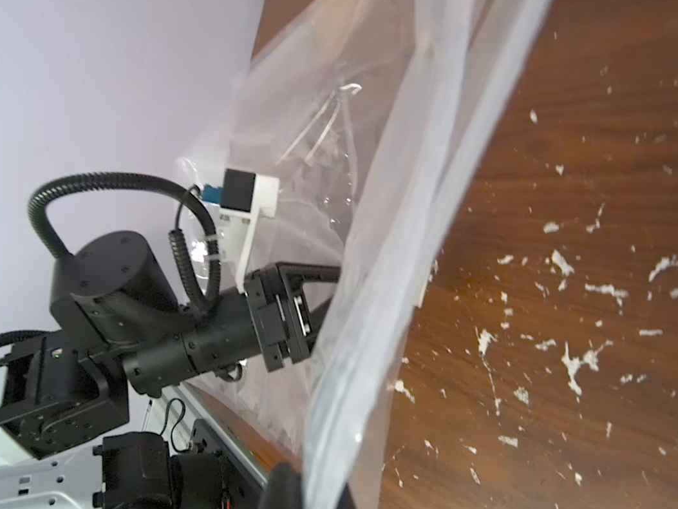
Question: I'd like the distance from the camera to the point at 6,48. Tell me briefly.
Answer: About 52.0 cm from the camera.

Question: Check whether the point at 635,472 lies at a greater depth than the point at 263,189.
Answer: no

Question: What's farther from the viewpoint: the point at 423,483 or the point at 103,257? Tell me briefly.
Answer: The point at 423,483, by depth.

Question: What depth does the camera see the point at 200,327 at? Tell me briefly.
Answer: Close to 31.9 cm.

Question: how far the point at 635,472 from the point at 6,48
Tell me briefly.
Answer: About 75.8 cm, straight-line.

Question: How far away from the viewer does the point at 549,278 sit? Tell me briefly.
Answer: Close to 31.0 cm.

